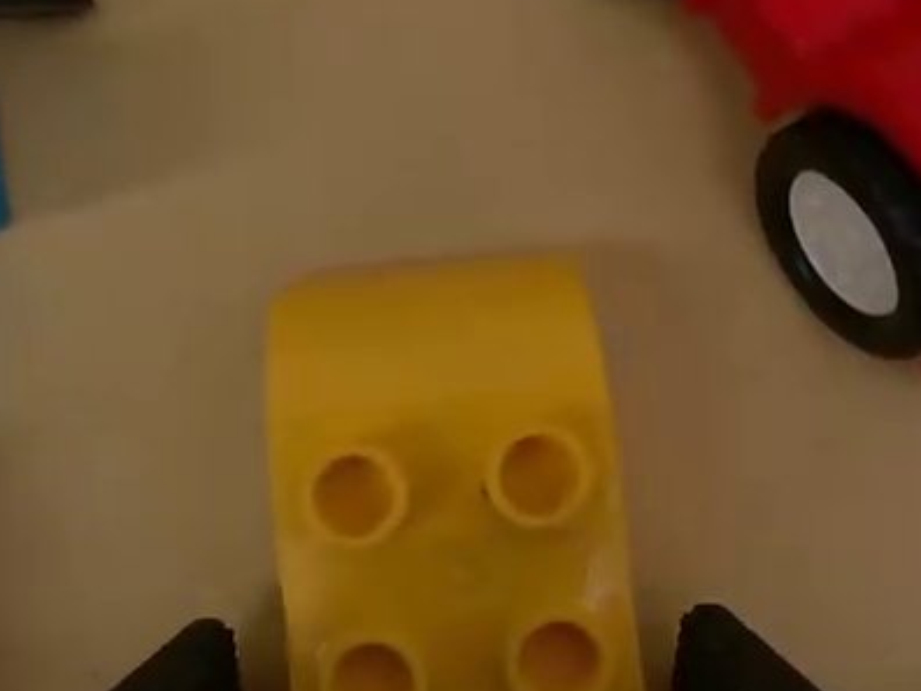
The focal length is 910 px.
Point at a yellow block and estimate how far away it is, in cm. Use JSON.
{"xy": [461, 582], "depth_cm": 8.0}
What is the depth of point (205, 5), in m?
0.111
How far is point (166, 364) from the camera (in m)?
0.106
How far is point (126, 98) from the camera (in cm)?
10.9
